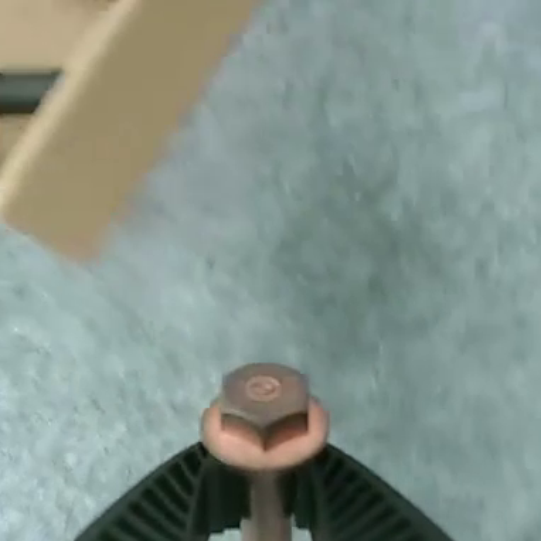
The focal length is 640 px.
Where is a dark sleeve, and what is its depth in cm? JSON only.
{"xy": [14, 91], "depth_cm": 26.5}
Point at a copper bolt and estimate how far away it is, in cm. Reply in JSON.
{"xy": [264, 425], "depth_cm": 11.2}
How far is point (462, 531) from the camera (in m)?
0.235
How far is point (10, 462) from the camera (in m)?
0.264
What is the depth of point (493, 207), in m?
0.249
